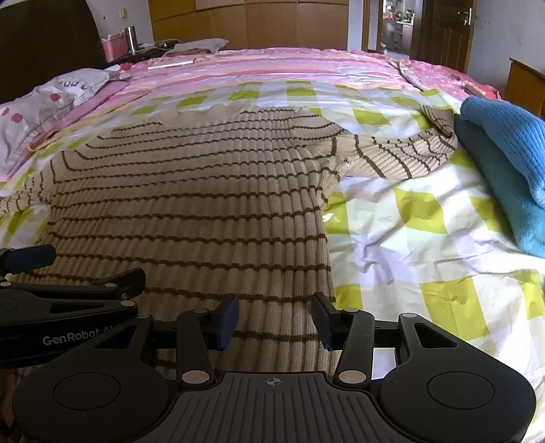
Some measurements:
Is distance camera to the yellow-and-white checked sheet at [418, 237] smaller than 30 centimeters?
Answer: yes
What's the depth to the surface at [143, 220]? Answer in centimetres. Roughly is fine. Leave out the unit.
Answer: 24
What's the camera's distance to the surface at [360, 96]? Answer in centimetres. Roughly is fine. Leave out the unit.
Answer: 49
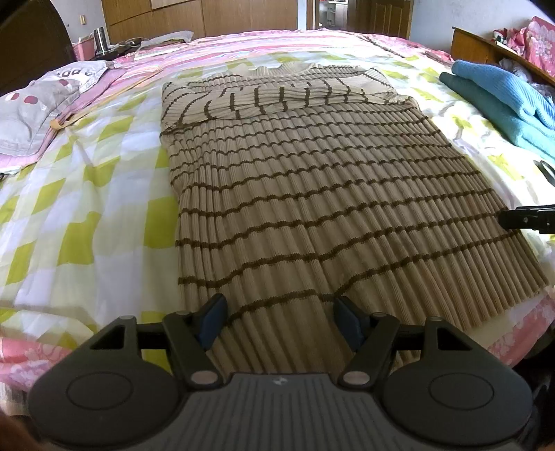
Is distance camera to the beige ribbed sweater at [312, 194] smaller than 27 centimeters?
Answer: yes
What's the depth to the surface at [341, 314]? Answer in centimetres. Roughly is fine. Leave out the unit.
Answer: 13
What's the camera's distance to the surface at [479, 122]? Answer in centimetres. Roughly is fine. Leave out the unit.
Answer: 35
